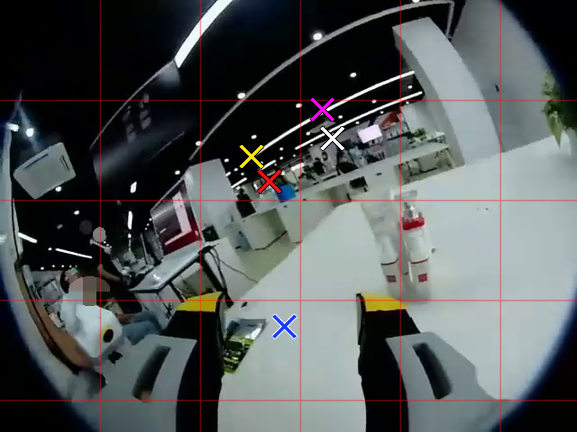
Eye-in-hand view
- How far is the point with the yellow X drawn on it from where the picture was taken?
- 4.92 meters
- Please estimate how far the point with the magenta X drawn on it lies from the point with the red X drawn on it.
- 2.33 meters
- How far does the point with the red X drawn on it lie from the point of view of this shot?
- 4.71 meters
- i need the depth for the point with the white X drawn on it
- 4.57 meters
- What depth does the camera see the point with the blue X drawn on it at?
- 0.35 meters
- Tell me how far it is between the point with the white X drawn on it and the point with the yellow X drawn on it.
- 2.17 meters
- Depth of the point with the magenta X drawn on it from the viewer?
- 4.35 meters
